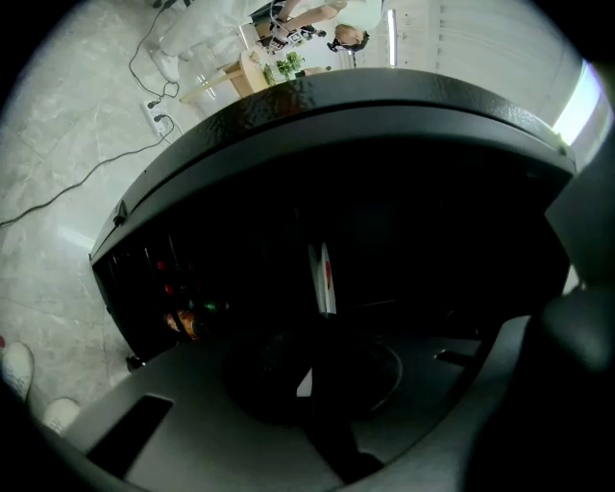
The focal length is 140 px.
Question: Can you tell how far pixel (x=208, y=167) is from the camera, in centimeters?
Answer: 5.3

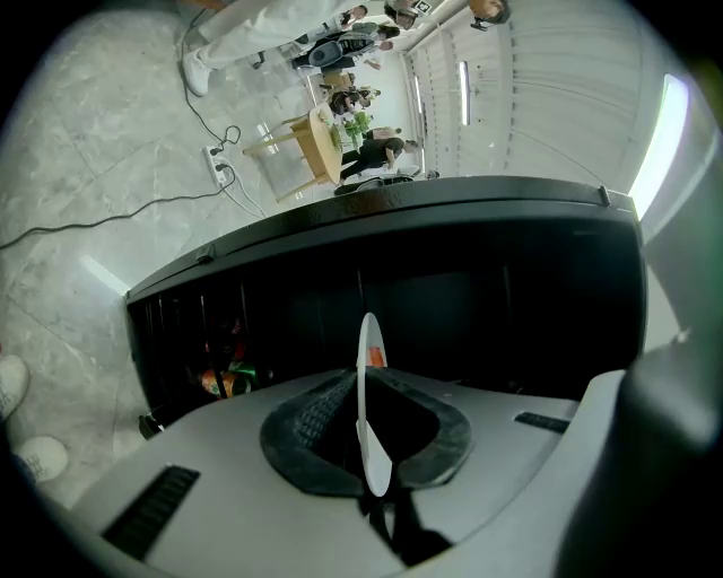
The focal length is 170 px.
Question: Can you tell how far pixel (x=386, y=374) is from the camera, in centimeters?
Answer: 9.2

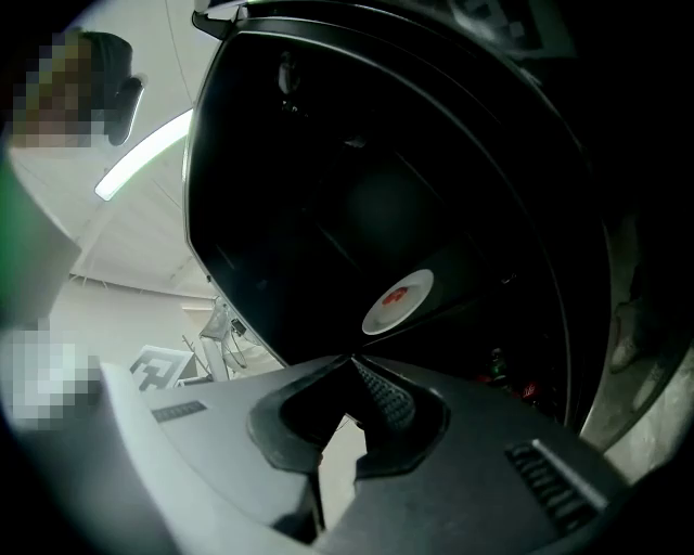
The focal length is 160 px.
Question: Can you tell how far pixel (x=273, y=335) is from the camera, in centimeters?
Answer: 24.1

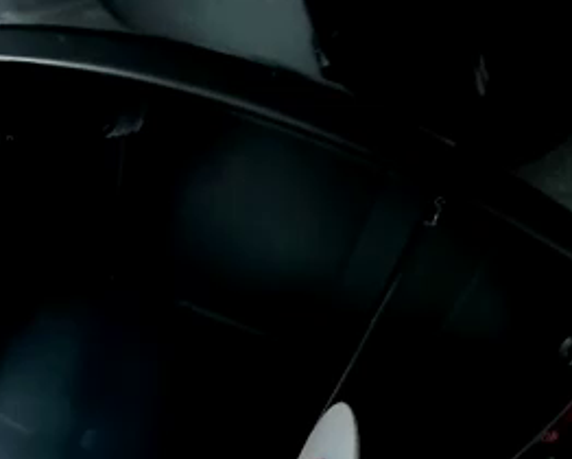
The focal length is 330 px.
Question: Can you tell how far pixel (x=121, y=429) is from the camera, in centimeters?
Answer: 27.3

